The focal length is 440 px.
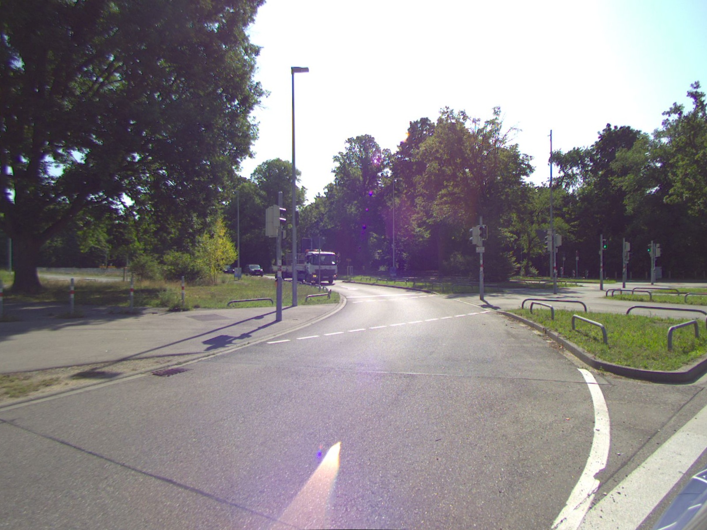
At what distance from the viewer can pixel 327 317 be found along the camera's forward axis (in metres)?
13.2

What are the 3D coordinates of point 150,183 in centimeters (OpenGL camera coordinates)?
(-1171, 453, -2528)

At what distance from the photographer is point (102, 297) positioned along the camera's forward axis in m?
18.1

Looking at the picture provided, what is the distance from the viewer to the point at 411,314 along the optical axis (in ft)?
44.7

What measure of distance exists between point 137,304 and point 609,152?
218ft

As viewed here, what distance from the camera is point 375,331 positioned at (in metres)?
10.0

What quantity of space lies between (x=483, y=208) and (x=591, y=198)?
29.7 m

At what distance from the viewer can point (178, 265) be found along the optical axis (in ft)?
101

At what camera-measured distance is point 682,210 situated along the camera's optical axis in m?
48.1

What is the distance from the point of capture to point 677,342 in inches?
295

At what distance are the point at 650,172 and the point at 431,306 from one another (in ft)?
149

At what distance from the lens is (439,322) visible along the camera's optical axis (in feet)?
37.6

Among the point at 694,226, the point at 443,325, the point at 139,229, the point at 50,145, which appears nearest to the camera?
the point at 443,325

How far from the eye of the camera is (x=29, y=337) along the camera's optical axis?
28.8ft

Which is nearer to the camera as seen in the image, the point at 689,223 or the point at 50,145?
the point at 50,145

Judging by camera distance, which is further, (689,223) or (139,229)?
(689,223)

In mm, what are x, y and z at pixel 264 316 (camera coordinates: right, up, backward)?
(-2556, -1440, -12719)

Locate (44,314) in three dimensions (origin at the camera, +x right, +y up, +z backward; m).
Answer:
(-8.57, -1.32, -12.20)

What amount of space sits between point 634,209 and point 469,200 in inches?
1105

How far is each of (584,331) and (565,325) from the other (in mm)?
1087

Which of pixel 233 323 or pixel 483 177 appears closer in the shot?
pixel 233 323

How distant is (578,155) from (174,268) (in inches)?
2321

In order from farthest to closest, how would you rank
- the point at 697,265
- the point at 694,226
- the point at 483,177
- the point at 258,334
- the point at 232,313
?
1. the point at 697,265
2. the point at 694,226
3. the point at 483,177
4. the point at 232,313
5. the point at 258,334
